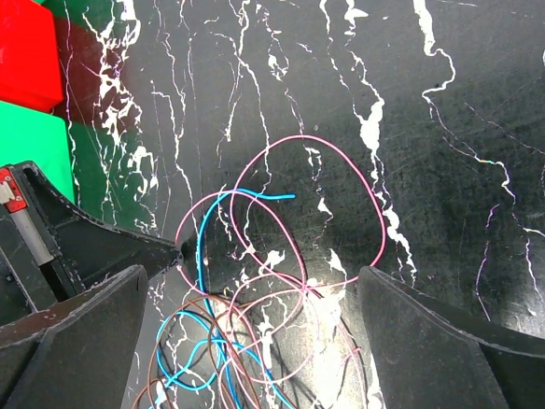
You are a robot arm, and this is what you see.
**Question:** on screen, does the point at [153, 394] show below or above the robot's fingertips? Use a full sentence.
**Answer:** The point at [153, 394] appears below the robot's fingertips in the 2D image.

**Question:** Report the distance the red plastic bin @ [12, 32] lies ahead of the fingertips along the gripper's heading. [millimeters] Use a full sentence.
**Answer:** To be level with the red plastic bin @ [12, 32], the gripper must still advance 267 millimeters.

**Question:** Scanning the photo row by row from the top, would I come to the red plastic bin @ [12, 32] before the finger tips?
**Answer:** Yes.

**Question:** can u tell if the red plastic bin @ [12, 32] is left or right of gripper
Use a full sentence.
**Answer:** The red plastic bin @ [12, 32] is positioned to the gripper's left.

